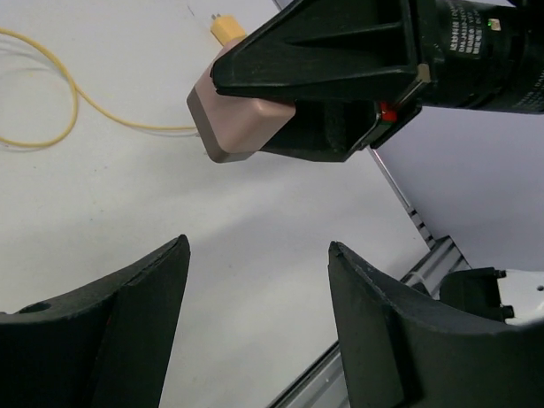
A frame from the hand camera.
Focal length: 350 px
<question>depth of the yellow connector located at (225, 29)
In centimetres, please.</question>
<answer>54.0</answer>
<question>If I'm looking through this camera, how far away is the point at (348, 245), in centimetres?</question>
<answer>50.9</answer>
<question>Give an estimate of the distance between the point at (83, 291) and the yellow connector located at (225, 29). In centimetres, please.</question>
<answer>54.1</answer>
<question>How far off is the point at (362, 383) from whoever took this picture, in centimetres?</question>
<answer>9.6</answer>
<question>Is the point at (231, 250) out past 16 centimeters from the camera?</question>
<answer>yes</answer>
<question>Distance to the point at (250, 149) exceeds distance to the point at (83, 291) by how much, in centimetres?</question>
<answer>8.5</answer>
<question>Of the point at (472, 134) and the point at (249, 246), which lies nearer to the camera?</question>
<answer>point at (249, 246)</answer>
